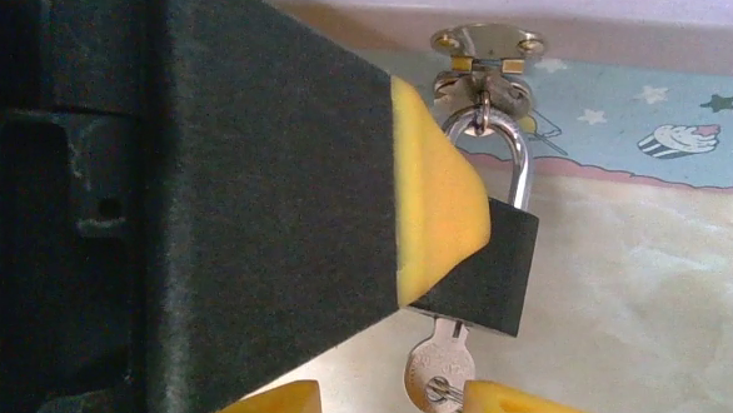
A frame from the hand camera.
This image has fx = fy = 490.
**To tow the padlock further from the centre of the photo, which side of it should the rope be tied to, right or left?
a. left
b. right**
b.

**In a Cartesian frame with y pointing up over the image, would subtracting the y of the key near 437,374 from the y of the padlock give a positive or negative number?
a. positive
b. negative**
a.

